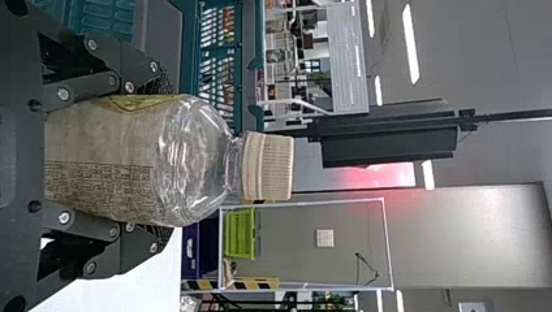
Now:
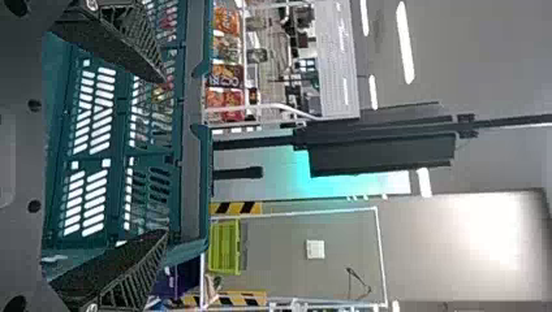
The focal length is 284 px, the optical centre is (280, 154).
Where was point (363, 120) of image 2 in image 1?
[373, 114]
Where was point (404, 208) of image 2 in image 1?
[409, 200]
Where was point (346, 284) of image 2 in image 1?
[355, 269]
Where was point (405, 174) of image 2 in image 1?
[410, 168]
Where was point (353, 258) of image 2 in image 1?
[361, 245]
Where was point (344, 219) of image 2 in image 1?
[352, 209]
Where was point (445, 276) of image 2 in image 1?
[448, 263]
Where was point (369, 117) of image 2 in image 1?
[377, 112]
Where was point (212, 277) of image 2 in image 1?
[229, 262]
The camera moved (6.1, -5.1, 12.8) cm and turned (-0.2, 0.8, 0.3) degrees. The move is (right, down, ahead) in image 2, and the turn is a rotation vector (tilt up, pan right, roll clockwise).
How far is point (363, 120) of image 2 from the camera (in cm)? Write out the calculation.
Same point in image 1: (373, 114)
Lens distortion: small
With the camera's turn undone = (373, 114) rotated by (0.2, -0.8, -0.3) degrees = (368, 113)
Parallax in y = 113 − 120 = -7 px, too small to triangulate
Estimated depth ≈ 142.6 cm
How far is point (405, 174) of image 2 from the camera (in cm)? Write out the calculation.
Same point in image 1: (410, 168)
Lens distortion: small
With the camera's turn undone = (410, 168) rotated by (0.2, -0.8, -0.3) degrees = (405, 166)
Parallax in y = 166 − 174 = -8 px, too small to triangulate
Estimated depth ≈ 205.8 cm
